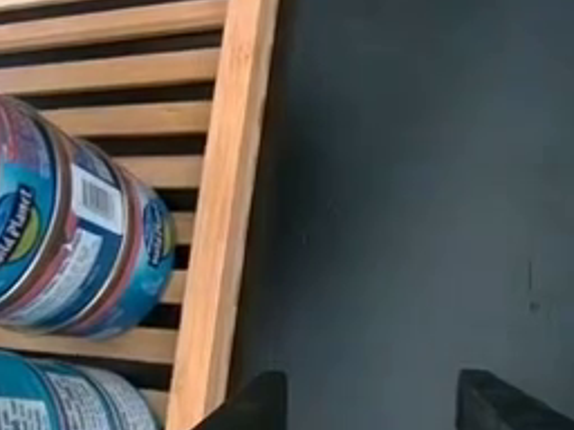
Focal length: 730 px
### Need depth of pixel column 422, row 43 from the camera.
Approx. 317 mm.

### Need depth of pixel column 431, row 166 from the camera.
Approx. 298 mm.

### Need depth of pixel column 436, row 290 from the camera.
Approx. 281 mm.

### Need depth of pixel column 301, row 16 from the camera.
Approx. 345 mm.

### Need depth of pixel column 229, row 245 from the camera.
Approx. 305 mm.

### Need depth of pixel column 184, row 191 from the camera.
Approx. 337 mm.

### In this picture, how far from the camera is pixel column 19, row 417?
Approx. 228 mm.

